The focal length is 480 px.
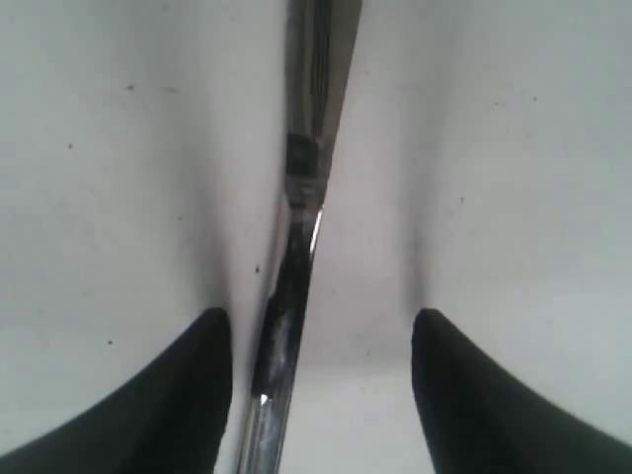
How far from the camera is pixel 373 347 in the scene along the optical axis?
0.126 metres

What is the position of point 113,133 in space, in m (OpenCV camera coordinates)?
(-0.047, -0.019, 0.114)

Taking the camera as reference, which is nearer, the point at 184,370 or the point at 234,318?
the point at 184,370

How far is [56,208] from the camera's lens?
0.376 feet

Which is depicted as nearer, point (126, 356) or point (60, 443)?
point (60, 443)

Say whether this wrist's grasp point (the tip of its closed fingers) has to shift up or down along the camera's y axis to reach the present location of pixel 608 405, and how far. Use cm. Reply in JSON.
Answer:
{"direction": "down", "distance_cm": 2.0}

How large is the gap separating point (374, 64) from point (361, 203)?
3.4 centimetres

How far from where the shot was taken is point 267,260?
4.75 inches

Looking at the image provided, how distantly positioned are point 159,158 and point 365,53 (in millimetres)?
55

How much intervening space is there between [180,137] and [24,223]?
41 mm

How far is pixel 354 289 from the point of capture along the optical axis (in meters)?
0.124

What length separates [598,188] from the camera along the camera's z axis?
0.126 m

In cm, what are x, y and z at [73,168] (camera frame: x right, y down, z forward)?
(-5.6, -1.1, 11.4)

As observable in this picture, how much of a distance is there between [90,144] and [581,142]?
12.0 centimetres

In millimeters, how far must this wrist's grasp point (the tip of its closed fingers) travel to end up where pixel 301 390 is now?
16

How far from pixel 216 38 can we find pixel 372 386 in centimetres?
9.5

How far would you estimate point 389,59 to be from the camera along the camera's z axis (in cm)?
11.7

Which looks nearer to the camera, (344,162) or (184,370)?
(184,370)

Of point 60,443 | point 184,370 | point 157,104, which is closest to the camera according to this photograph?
point 60,443

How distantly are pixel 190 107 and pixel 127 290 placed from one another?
0.047 metres

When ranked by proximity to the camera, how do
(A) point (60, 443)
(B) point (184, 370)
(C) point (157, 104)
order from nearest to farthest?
(A) point (60, 443), (B) point (184, 370), (C) point (157, 104)

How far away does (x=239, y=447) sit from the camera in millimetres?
127

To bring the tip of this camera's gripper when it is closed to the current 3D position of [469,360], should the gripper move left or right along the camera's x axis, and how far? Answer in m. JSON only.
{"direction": "right", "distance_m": 0.027}

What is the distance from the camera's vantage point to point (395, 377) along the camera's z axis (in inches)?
5.04

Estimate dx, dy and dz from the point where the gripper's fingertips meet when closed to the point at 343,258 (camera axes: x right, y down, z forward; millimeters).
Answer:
(6, -21, 3)

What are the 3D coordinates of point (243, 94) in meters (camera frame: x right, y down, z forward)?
(-0.017, -0.028, 0.115)

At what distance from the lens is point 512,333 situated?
129 millimetres
